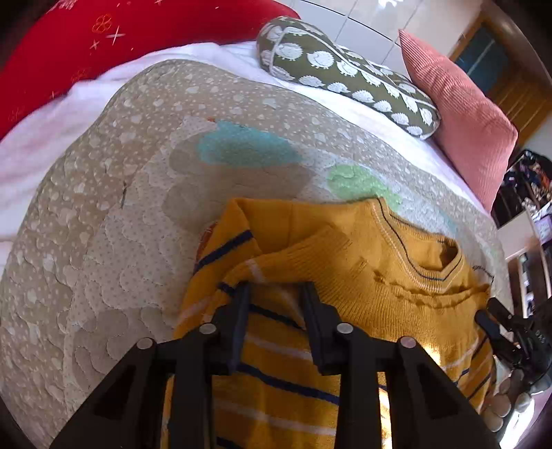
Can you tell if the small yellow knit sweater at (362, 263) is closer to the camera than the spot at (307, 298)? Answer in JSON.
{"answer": false}

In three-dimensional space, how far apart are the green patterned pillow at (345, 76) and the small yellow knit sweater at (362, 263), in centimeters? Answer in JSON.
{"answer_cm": 30.8}

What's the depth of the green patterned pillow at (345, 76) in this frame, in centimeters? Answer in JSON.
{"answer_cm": 26.4}

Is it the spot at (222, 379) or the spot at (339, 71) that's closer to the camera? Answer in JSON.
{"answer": "spot at (222, 379)"}

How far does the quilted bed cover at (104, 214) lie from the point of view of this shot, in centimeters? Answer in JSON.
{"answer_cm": 11.6}

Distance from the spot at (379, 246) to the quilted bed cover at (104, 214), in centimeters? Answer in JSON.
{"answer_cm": 21.7}

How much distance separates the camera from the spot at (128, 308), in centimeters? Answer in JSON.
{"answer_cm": 10.0}

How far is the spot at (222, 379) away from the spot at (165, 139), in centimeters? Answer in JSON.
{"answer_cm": 19.0}

